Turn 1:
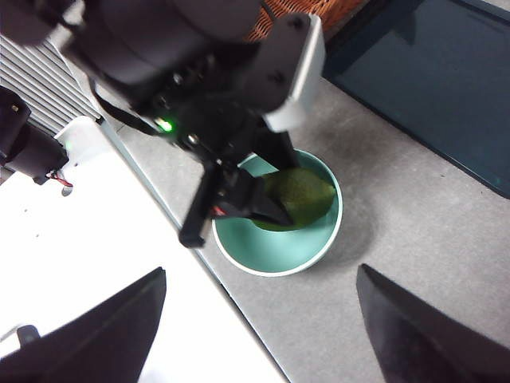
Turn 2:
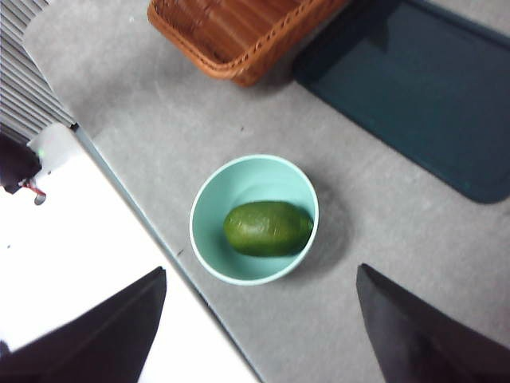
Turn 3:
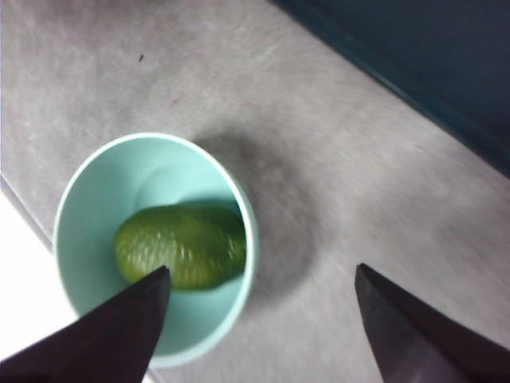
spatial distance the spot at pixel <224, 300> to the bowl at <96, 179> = 0.103 m
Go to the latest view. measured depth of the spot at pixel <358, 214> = 0.213 m
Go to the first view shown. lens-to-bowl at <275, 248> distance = 0.354 m
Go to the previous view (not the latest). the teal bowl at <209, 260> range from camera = 0.321 m
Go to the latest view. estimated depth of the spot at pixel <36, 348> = 0.075 m
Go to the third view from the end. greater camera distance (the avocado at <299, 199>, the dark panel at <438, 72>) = the dark panel
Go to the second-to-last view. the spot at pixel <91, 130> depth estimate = 0.498 m
